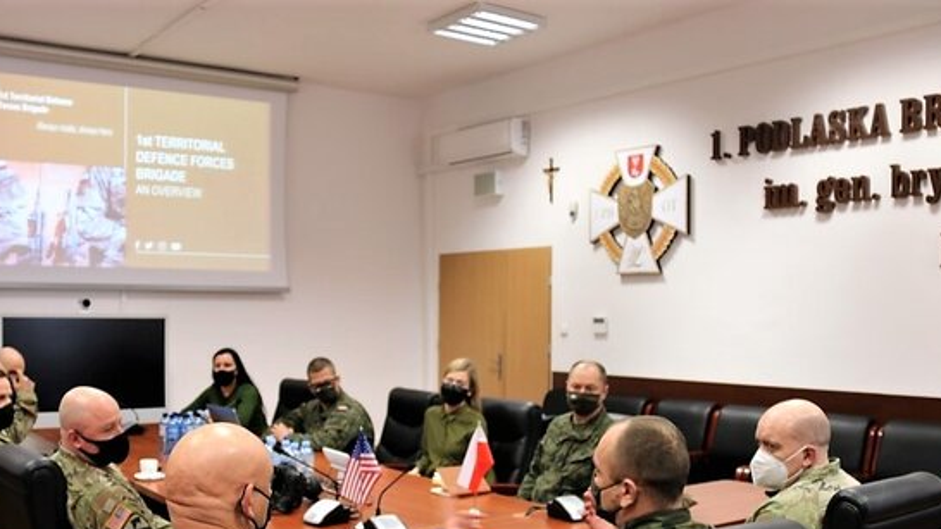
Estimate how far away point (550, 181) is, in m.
7.451
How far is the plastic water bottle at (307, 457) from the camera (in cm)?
439.1
